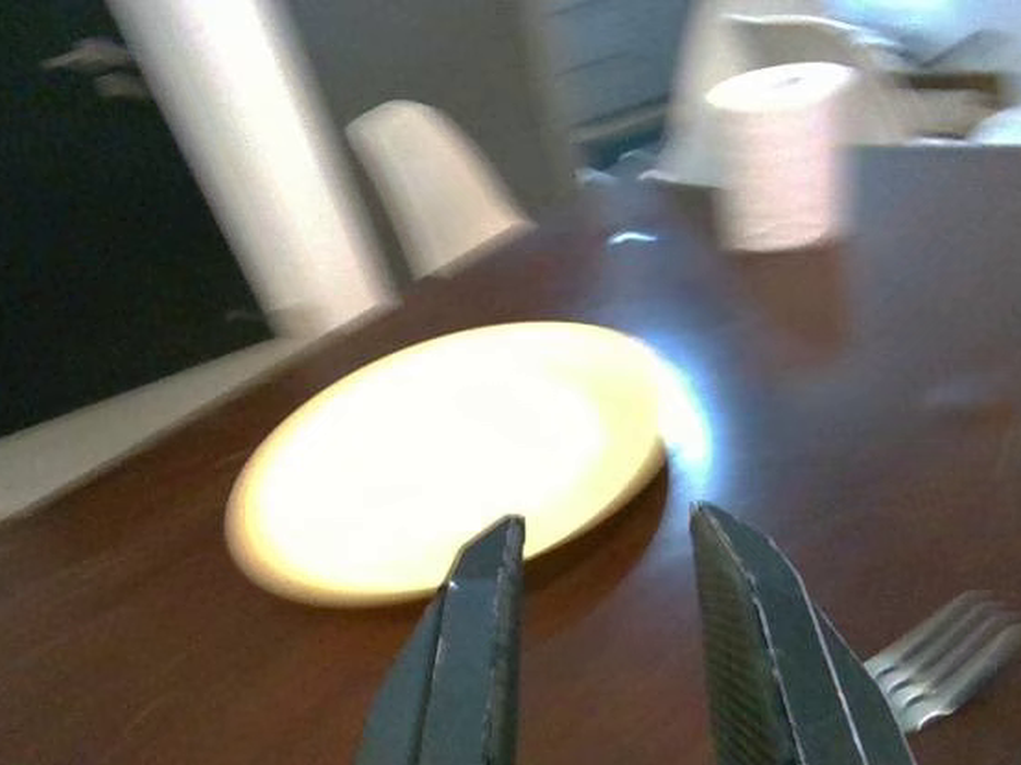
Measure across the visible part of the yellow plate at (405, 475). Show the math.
Actual span ≈ 21.5 cm
Opposite edges: (227, 541), (657, 383)
Apparent span = sqrt((657 - 227)^2 + (541 - 383)^2) = 458 px
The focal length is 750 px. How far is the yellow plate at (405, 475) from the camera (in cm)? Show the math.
Distance = focal length * actual span / apparent span = 750 * 21.5 / 458 = 35.2 cm
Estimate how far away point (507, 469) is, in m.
0.347
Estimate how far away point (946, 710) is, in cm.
20.1
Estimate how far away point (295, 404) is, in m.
0.462
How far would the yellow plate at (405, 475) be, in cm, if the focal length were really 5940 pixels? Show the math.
Distance = focal length * actual span / apparent span = 5940 * 21.5 / 458 = 278.8 cm
